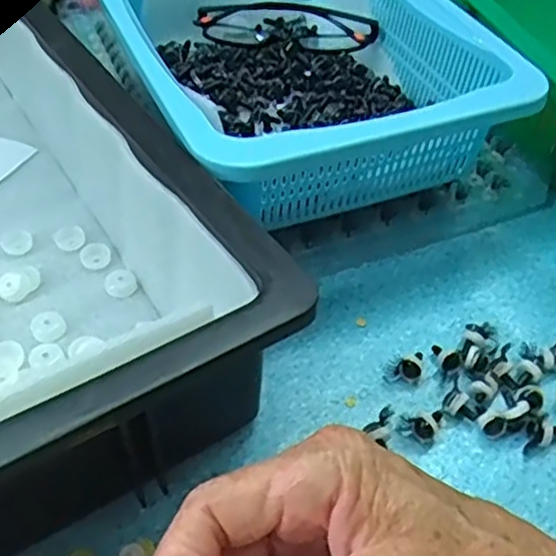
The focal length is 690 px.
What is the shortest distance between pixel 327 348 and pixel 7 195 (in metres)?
0.222

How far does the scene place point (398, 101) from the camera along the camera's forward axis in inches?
17.84

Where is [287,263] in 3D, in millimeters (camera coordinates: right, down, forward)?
(4, -6, 277)

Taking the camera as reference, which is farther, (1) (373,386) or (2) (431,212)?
(2) (431,212)

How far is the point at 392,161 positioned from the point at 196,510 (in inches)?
9.59

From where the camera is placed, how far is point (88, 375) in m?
0.242

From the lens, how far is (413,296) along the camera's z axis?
0.393 metres

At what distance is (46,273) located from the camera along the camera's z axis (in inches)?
15.25

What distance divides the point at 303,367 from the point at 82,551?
133 mm

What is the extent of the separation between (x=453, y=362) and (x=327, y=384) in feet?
0.217

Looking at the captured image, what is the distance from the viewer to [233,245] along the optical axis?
0.289 meters

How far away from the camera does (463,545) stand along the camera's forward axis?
0.195m

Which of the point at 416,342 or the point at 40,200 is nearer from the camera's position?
the point at 416,342

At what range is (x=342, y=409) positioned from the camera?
0.339 metres

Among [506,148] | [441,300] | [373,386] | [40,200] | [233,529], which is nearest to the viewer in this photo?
[233,529]

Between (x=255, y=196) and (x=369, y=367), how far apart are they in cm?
10.8

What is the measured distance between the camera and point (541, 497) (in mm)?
307

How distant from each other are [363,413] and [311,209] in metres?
0.121

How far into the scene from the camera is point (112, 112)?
1.160 feet

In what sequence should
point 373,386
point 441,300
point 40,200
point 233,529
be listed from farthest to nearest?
point 40,200 → point 441,300 → point 373,386 → point 233,529

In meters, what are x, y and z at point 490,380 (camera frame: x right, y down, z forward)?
(0.106, 0.051, 0.339)

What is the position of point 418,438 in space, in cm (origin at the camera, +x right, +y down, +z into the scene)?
(6.7, 7.6, 32.6)
